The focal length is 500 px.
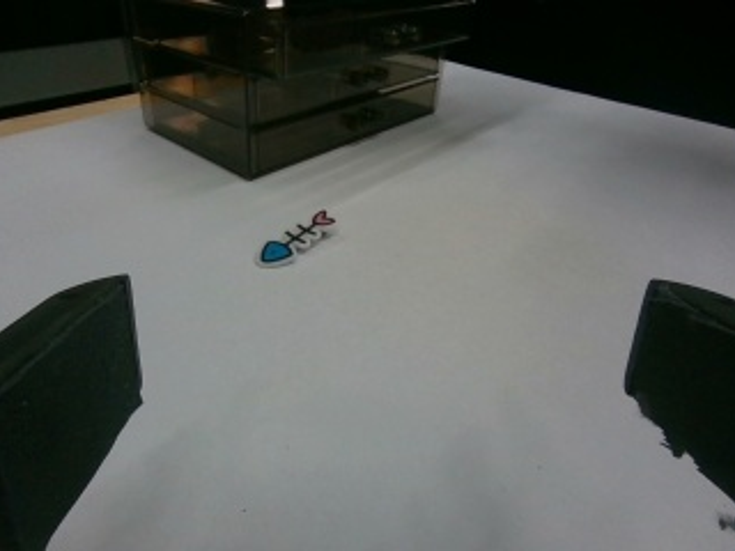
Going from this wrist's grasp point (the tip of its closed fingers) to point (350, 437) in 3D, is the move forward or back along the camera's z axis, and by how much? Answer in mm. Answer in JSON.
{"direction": "forward", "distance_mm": 67}

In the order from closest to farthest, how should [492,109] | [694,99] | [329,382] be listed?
[329,382]
[492,109]
[694,99]

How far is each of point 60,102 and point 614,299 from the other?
1.845m

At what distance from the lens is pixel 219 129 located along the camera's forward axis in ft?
1.101

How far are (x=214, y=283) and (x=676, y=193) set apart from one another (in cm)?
34.1

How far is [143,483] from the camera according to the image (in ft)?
0.517

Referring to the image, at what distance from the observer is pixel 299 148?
361 millimetres

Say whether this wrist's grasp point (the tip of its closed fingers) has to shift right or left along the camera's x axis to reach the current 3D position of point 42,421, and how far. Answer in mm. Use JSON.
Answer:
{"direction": "left", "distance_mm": 44}

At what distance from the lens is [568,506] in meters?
0.169

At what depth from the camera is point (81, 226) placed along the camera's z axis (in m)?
0.275

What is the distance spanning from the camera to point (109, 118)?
1.341 feet

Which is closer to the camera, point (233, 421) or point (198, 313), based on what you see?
point (233, 421)

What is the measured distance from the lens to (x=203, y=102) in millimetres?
334

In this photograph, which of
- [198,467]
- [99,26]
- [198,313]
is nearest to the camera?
[198,467]

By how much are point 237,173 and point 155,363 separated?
17.9 cm

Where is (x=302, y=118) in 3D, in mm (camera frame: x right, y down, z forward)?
(-47, -111, 349)

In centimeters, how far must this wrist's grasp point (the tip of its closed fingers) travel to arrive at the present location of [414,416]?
9.2

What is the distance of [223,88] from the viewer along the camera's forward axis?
12.39 inches

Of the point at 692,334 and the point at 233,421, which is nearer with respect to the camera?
the point at 692,334

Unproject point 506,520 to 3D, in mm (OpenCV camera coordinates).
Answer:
(44, 79, 163)

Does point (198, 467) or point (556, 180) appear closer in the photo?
point (198, 467)

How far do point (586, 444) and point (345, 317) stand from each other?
0.363 ft

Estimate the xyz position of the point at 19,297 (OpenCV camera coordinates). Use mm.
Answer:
(-163, 10, 222)

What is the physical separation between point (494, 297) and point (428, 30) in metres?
0.273

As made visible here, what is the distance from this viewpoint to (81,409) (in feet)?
0.225

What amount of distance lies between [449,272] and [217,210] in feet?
0.476

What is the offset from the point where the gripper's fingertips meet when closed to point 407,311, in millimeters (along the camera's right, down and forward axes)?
(17, 10, 128)
